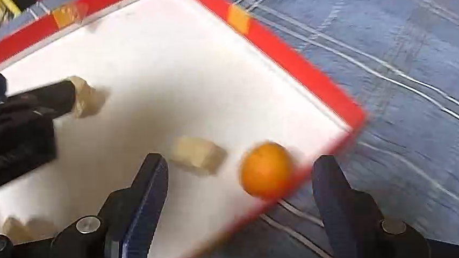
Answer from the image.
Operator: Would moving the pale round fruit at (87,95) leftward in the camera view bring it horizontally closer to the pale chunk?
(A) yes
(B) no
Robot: (B)
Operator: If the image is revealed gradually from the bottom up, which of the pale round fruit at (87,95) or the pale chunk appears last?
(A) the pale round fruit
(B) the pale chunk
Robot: (A)
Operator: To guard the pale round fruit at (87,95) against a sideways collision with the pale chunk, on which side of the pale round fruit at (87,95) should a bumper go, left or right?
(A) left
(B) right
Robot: (B)
